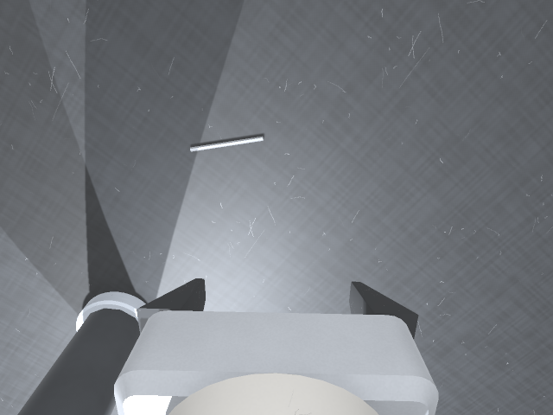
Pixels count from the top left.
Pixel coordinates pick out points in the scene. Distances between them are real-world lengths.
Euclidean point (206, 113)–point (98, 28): 4.7 inches
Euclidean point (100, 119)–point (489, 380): 22.7 inches
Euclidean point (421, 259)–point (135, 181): 13.0 inches
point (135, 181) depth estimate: 15.2 inches
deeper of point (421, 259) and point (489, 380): Point (489, 380)
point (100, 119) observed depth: 14.3 inches
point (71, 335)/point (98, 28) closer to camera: Point (98, 28)
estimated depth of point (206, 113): 14.2 inches
